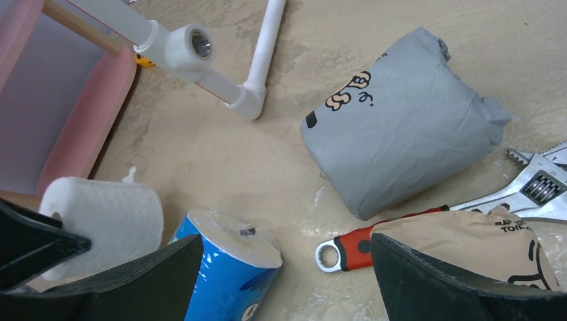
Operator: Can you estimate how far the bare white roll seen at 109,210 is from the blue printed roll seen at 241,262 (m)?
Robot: Straight line: 0.181 m.
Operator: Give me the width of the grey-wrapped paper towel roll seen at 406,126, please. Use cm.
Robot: Close to 11.4 cm.
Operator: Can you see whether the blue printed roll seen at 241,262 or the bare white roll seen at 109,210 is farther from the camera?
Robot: The bare white roll lies farther out.
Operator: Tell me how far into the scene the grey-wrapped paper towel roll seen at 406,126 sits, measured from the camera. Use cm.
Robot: That's 20.3 cm.
